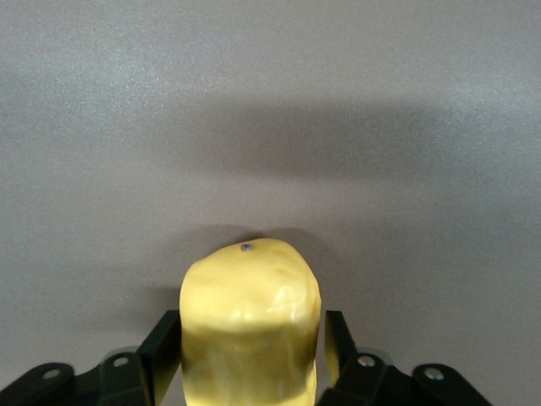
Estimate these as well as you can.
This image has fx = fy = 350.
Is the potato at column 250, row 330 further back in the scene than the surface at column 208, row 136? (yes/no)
no
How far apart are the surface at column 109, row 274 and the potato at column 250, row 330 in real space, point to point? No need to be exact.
3 inches
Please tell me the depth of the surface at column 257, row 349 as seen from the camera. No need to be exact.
5 inches
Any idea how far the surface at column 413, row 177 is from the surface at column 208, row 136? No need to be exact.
3 inches
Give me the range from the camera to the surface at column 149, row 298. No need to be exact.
6 inches
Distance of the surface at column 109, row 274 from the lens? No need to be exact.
6 inches
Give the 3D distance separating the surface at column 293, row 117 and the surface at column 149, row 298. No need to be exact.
4 inches
